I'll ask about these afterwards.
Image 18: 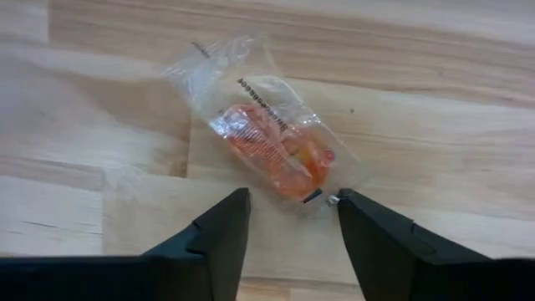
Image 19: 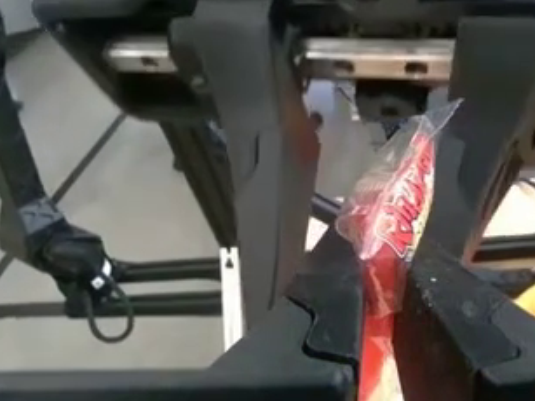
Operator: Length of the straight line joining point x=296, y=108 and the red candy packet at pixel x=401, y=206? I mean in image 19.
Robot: Somewhere around 2.4 inches.
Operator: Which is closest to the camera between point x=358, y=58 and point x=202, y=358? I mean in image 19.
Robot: Point x=358, y=58 is closer.
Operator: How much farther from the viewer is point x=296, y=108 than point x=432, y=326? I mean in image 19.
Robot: Just about 3.1 inches.
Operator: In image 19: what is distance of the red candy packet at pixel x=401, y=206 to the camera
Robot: Roughly 3.8 inches.
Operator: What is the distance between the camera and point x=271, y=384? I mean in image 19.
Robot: Approximately 1.5 inches.
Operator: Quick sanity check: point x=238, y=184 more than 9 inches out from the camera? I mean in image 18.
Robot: No.
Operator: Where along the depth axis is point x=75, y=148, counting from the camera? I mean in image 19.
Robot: Looks like 122.1 inches.
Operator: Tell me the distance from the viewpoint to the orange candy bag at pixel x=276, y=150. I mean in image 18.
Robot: It's about 4.1 inches away.
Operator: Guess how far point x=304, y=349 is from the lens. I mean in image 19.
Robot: Maybe 2.5 inches.
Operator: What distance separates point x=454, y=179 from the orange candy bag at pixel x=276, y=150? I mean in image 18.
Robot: The distance is about 2.8 inches.
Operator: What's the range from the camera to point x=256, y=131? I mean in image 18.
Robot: Roughly 4.1 inches from the viewpoint.
